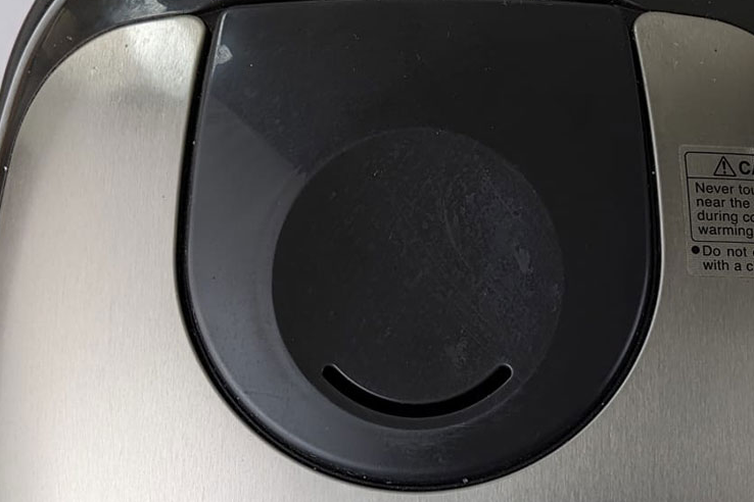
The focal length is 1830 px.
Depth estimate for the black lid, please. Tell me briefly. The black lid sits about 37.5 cm away.
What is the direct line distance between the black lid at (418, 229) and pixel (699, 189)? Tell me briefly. Looks like 6.0 cm.
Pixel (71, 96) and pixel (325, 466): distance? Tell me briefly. About 10.1 cm.
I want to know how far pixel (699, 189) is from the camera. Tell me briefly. The depth is 38.1 cm.
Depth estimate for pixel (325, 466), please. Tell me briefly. 37.2 cm.
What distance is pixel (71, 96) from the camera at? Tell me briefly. Around 39.4 cm.
